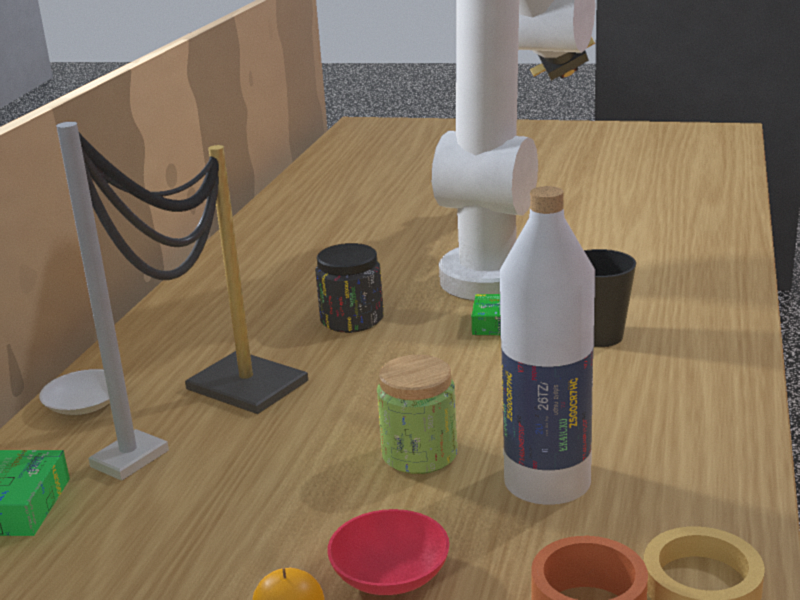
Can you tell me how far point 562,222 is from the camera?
1.004m

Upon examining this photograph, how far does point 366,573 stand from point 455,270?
0.619 meters

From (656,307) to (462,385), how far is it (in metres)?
0.326

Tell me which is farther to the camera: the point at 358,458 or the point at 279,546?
the point at 358,458

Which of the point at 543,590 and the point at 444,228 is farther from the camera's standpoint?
the point at 444,228

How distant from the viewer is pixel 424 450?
3.726 ft

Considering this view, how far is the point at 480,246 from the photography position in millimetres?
1521

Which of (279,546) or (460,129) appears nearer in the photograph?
(279,546)

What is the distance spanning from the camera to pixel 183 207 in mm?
1191

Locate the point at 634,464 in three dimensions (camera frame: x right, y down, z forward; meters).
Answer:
(0.243, 0.171, 1.148)

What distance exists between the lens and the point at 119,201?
1119 millimetres

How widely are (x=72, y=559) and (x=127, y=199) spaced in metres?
0.701

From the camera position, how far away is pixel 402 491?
1.128 m

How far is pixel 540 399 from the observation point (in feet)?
3.427

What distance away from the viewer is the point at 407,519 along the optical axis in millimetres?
1044

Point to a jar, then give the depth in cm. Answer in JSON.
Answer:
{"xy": [417, 414], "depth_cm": 111.7}

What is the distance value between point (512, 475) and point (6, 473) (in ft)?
1.690

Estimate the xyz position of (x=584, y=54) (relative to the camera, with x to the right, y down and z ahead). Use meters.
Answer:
(0.281, -0.374, 1.684)
